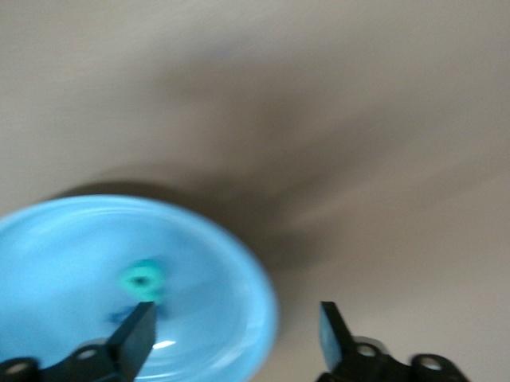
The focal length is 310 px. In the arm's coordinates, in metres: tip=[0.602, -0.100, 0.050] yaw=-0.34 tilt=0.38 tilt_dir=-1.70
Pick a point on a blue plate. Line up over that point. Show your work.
Blue plate: pixel (69, 250)
Going straight down, the gripper lands at: (236, 269)
Error right in the picture ≈ -0.105 m
Error up in the picture ≈ 0.013 m
Picture right, in the arm's axes = (cos(yaw), sin(yaw)) = (cos(-0.34), sin(-0.34)) = (0.943, -0.333)
Picture up, in the arm's axes = (-sin(yaw), cos(yaw)) = (0.333, 0.943)
Move = error right × picture right + error up × picture up = -0.105 × (0.943, -0.333) + 0.013 × (0.333, 0.943) = (-0.095, 0.047) m
Target = tip + move = (0.602, -0.100) + (-0.095, 0.047) = (0.507, -0.053) m
Distance to move = √((-0.095)² + 0.047²) = 0.106 m
Lined up before the move (within 0.02 m)? 0.106 ≥ 0.02, so no
